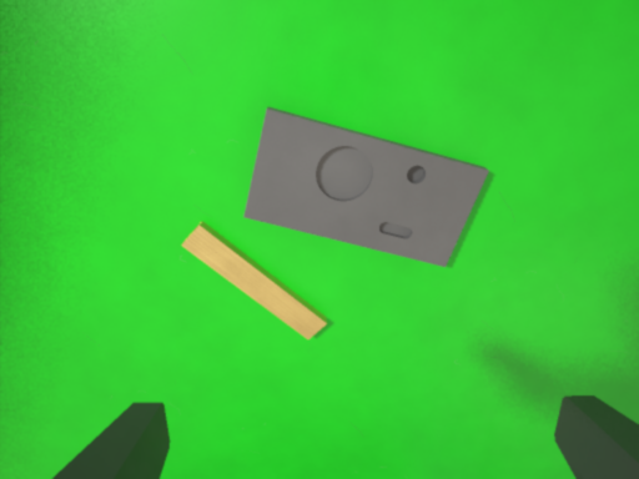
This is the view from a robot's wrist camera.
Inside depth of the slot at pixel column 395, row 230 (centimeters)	0.4
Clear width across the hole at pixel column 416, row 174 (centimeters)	1.0
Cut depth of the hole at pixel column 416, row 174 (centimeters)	0.6
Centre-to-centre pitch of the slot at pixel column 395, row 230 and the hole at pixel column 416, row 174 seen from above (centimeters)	3.5
